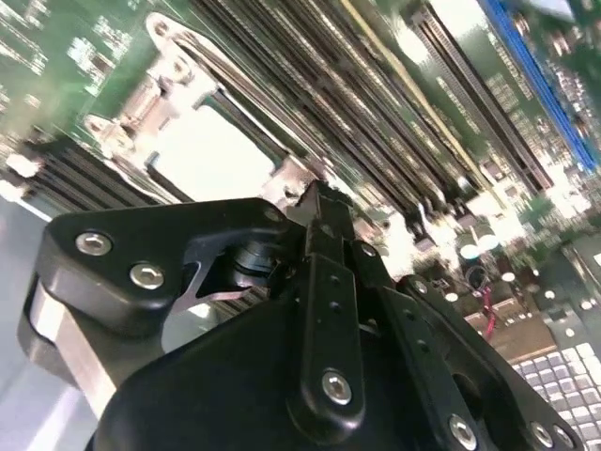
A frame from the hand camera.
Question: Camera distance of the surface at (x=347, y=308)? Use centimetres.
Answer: 8.3 cm

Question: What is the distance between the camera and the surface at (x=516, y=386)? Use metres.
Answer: 0.086 m

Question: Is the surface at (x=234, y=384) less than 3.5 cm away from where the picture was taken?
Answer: nope

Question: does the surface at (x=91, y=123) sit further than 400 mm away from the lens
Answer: nope

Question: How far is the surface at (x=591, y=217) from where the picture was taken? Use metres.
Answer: 0.167 m

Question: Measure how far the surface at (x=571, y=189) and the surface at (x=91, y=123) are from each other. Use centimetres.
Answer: 21.1 cm

